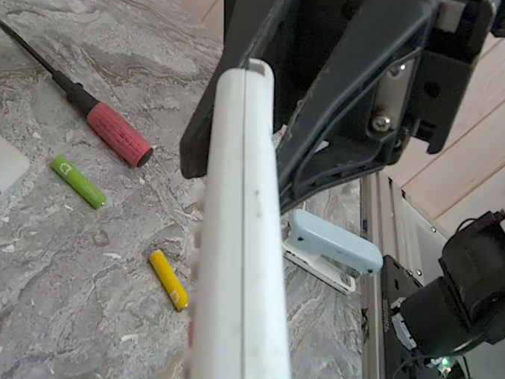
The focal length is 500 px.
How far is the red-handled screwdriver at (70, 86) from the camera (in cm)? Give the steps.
True span ≈ 15.0 cm
Edge pixels: (16, 31), (145, 161)
Span in pixels = √((145 − 16)² + (161 − 31)²) = 183 px
Distance from the camera = focal length × true span ÷ span in pixels = 500 × 15.0 ÷ 183 = 41.0 cm
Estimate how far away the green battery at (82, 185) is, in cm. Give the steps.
True span ≈ 4.4 cm
Edge pixels: (54, 159), (102, 204)
Span in pixels = √((102 − 54)² + (204 − 159)²) = 66 px
Distance from the camera = focal length × true span ÷ span in pixels = 500 × 4.4 ÷ 66 = 33.3 cm
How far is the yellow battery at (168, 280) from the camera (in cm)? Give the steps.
True span ≈ 4.2 cm
Edge pixels: (153, 252), (184, 307)
Span in pixels = √((184 − 153)² + (307 − 252)²) = 63 px
Distance from the camera = focal length × true span ÷ span in pixels = 500 × 4.2 ÷ 63 = 33.3 cm
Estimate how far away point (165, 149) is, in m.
0.451
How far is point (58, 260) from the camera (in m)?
0.308
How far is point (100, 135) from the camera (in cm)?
39.7
